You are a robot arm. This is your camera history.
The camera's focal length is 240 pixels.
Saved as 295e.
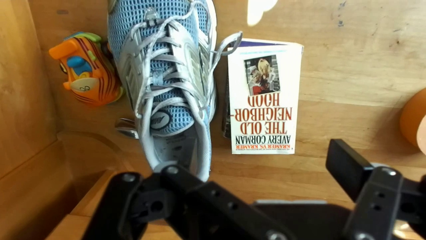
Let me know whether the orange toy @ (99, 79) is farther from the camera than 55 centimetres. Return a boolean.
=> False
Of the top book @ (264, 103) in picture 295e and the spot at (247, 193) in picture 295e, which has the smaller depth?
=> The top book @ (264, 103) in picture 295e.
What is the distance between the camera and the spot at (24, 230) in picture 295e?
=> About 42.4 centimetres.
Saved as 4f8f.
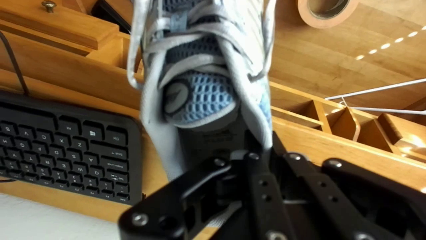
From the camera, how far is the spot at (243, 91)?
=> About 12.1 centimetres.
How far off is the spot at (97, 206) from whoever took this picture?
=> About 37.0 centimetres.
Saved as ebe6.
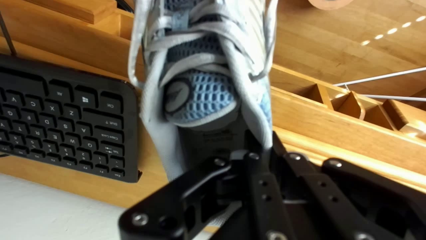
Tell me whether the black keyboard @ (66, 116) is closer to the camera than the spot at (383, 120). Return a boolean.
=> True
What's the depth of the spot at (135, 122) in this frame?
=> About 23.8 centimetres.
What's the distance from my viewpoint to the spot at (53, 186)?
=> About 37.4 centimetres.
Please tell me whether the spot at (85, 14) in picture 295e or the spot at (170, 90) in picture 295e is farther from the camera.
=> The spot at (85, 14) in picture 295e.
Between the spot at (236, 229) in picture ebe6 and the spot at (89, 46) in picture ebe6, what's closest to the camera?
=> The spot at (236, 229) in picture ebe6.
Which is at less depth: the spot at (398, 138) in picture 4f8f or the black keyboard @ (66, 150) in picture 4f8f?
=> The black keyboard @ (66, 150) in picture 4f8f.
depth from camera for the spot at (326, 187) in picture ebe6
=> About 9.5 centimetres.
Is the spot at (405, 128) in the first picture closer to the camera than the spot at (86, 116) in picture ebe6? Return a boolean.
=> False
